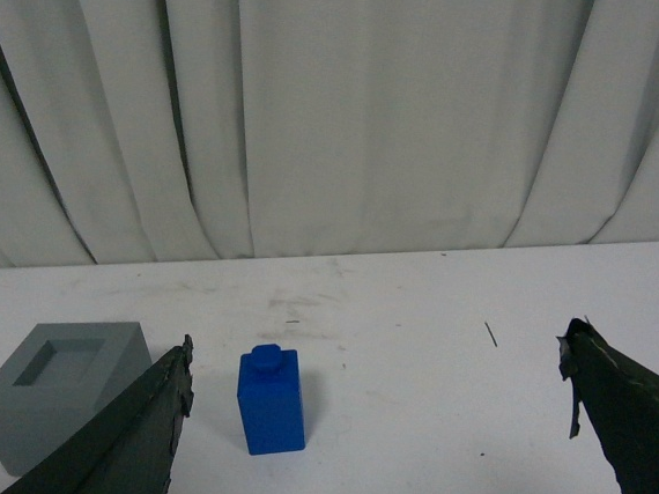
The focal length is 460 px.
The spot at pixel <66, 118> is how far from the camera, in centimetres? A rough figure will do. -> 48
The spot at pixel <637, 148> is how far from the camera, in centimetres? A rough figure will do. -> 54
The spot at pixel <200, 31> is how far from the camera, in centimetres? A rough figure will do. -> 43
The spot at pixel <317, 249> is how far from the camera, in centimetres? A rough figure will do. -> 61
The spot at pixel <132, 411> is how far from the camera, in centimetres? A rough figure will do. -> 8
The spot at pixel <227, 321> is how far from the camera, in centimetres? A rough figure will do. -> 51
